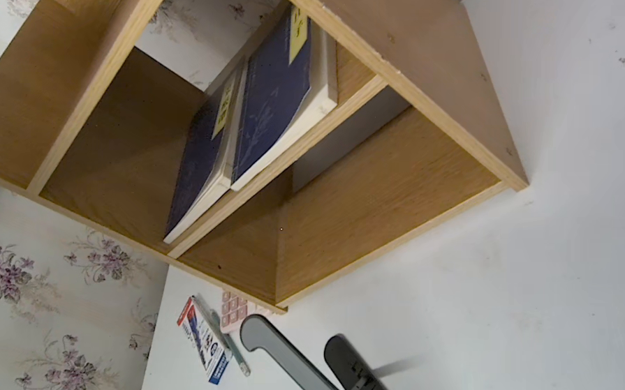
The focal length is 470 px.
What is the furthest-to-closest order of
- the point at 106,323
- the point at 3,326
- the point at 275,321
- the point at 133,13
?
1. the point at 106,323
2. the point at 3,326
3. the point at 275,321
4. the point at 133,13

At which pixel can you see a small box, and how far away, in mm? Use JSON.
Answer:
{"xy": [206, 347], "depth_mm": 672}

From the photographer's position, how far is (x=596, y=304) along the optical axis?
13.29 inches

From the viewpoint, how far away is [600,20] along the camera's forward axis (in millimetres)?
428

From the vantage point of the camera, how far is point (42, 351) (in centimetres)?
77.9

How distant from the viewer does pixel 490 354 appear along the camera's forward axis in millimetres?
376

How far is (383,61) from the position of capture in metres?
0.317

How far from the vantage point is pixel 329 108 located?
34.9 centimetres

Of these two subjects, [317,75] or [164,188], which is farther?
[164,188]

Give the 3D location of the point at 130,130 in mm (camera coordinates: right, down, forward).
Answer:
(-219, -72, 538)

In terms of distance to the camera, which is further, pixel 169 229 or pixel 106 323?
pixel 106 323

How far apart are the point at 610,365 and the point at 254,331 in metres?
0.244

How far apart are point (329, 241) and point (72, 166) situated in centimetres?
29.1

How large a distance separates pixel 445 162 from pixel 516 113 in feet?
0.239

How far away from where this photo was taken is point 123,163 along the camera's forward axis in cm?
51.0

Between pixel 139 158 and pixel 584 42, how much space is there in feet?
1.482

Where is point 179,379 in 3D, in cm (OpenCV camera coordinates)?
(-21.3, 27.0, 72.4)

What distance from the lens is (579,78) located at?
419 millimetres
